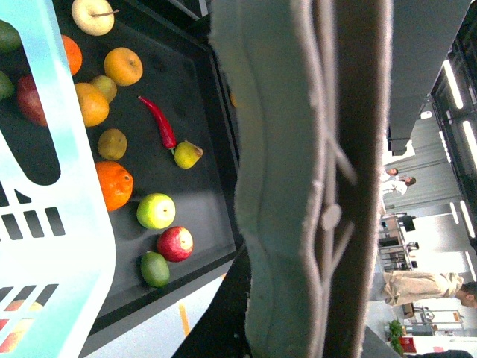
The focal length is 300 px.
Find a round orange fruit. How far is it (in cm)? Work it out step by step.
Position in the image: (116, 182)
Edges: (110, 161), (123, 205)
Size in the image = √((123 − 110)² + (205 − 161)²) = 46 px
Physical size ≈ 8.6 cm
Distance = focal length × physical size ÷ size in the image = 300 × 8.6 ÷ 46 = 56.1 cm
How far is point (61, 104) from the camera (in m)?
0.186
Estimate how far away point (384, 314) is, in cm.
6.7
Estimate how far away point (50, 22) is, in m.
0.195
